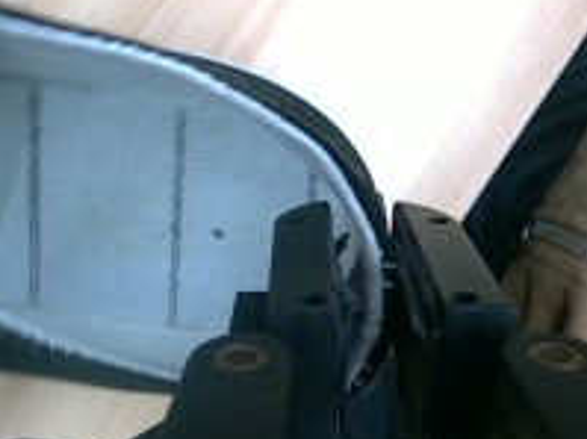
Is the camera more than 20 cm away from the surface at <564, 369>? no
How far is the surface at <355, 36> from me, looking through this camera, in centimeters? 19 cm
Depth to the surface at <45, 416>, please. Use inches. 7 in
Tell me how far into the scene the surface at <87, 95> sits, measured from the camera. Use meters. 0.16 m
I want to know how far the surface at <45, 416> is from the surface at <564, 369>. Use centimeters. 15 cm
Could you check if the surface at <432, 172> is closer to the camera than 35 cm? yes
